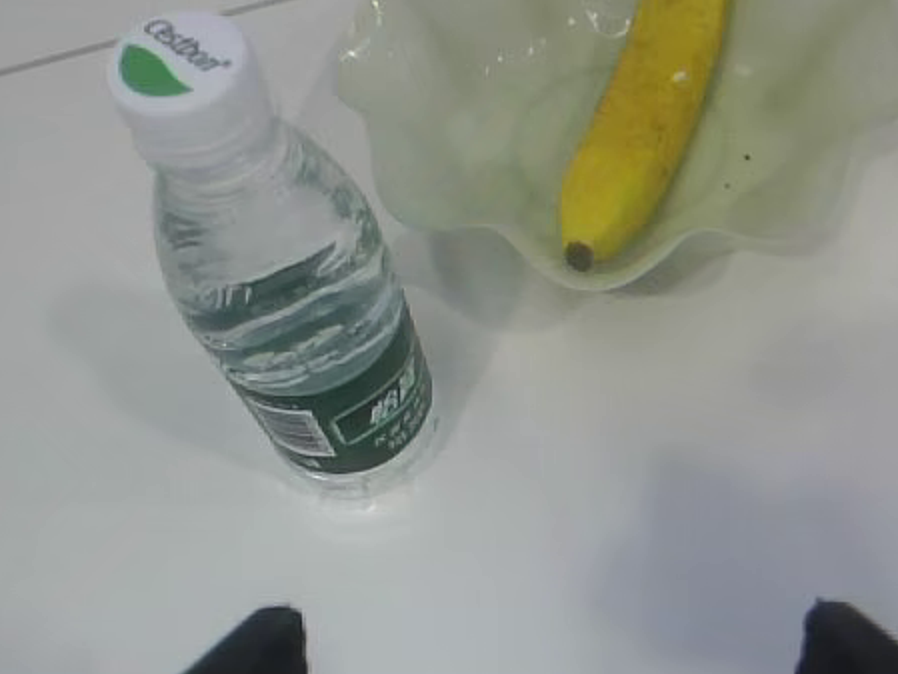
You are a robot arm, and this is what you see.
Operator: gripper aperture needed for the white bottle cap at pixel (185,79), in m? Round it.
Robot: About 0.03 m.
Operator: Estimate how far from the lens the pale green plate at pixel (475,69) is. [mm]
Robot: I'd estimate 428 mm.
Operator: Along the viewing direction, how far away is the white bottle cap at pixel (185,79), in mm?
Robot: About 204 mm.
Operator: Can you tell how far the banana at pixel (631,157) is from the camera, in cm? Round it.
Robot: It's about 37 cm away.
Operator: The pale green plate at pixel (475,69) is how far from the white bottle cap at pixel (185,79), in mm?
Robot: Looks like 243 mm.
